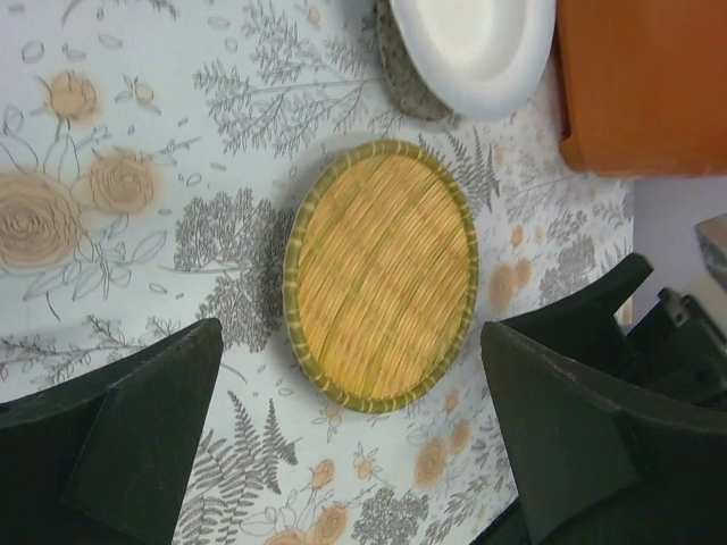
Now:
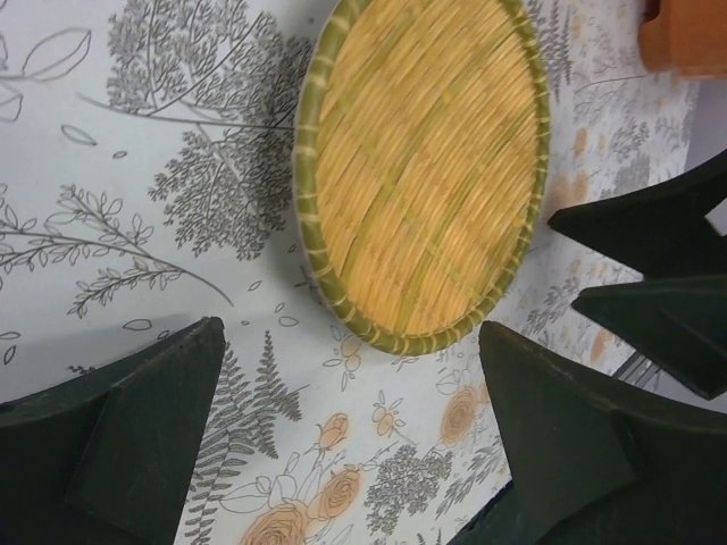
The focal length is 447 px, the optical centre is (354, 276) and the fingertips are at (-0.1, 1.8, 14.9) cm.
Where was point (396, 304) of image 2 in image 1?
[363, 376]
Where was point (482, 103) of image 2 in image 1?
[420, 228]
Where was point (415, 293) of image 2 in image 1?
[377, 367]
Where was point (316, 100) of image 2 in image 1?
[295, 255]
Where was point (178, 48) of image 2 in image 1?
[213, 230]
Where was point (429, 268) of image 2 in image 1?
[389, 348]
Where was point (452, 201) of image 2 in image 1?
[403, 298]
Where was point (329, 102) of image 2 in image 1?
[305, 251]
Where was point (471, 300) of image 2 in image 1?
[425, 369]
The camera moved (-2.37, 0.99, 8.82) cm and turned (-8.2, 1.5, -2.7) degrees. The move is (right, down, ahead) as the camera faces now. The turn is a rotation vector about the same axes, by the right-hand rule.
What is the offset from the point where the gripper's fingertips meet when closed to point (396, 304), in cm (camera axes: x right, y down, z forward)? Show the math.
Same point in image 1: (363, 376)
Lens distortion: small
Corrected for the turn = (363, 376) rotated by (8.2, -1.5, 2.7) degrees = (348, 311)
Shift in x = 348 - 396 = -48 px
Pixels from centre = 348 - 354 = -6 px
Depth = (focal length · move right - pixels from centre · move ahead) / shift = (447 · (-2.37) - (-6) · 8.82) / (-48) = (-1059.39 - (-52.92)) / (-48) = -1006.47 / (-48) = 21.0 cm
Right of the camera = (x - centre x) · depth / focal length = (396 - 354) · 21.0 / 447 = 2.0 cm
Down from the camera = (y - centre y) · depth / focal length = (304 - 276) · 21.0 / 447 = 1.3 cm
Offset = (right, down, depth) - fingertips = (2.0, 1.3, 21.0) - (-0.1, 1.8, 14.9) = (2.1, -0.5, 6.1) cm
Between the fingers? no
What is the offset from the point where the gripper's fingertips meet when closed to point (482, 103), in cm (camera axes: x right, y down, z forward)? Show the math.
Same point in image 1: (420, 228)
Lens distortion: small
Corrected for the turn = (420, 228) rotated by (8.2, -1.5, 2.7) degrees = (413, 165)
Shift in x = 413 - 482 = -69 px
Pixels from centre = 413 - 354 = 59 px
Depth = (focal length · move right - pixels from centre · move ahead) / shift = (447 · (-2.37) - 59 · 8.82) / (-69) = (-1059.39 - 520.38) / (-69) = -1579.77 / (-69) = 22.9 cm
Right of the camera = (x - centre x) · depth / focal length = (482 - 354) · 22.9 / 447 = 6.6 cm
Down from the camera = (y - centre y) · depth / focal length = (103 - 276) · 22.9 / 447 = -8.9 cm
Offset = (right, down, depth) - fingertips = (6.6, -8.9, 22.9) - (-0.1, 1.8, 14.9) = (6.7, -10.7, 8.0) cm
Between the fingers? no
